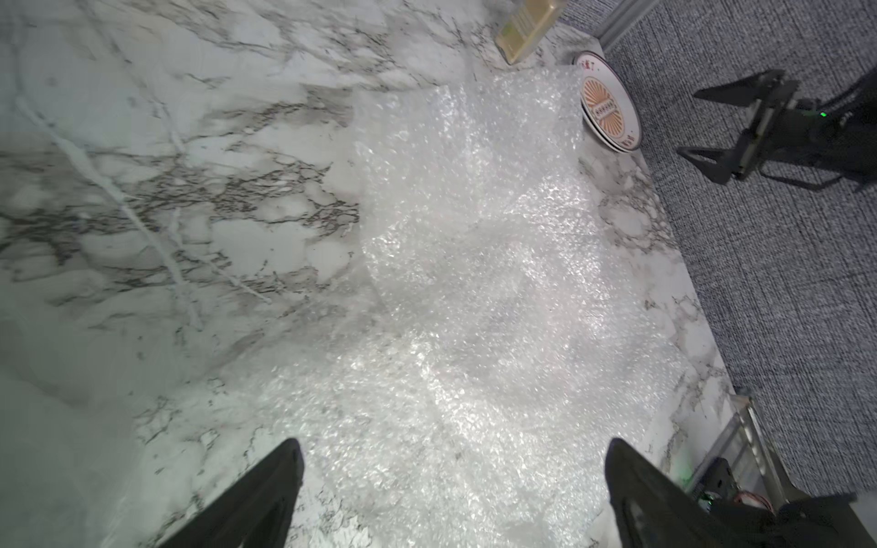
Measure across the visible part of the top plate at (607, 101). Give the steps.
Physical size ≈ 18.5 cm
Opposite edges: (578, 55), (634, 149)
Size in pixels = √((634 − 578)² + (149 − 55)²) = 109 px
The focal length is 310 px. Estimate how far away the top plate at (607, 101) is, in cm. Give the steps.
Distance = focal length × physical size / size in pixels = 310 × 18.5 / 109 = 52.6 cm
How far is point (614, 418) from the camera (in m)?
0.35
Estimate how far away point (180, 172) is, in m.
0.20
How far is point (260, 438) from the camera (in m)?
0.19
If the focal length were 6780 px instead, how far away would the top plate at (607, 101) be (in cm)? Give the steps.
Distance = focal length × physical size / size in pixels = 6780 × 18.5 / 109 = 1150.7 cm
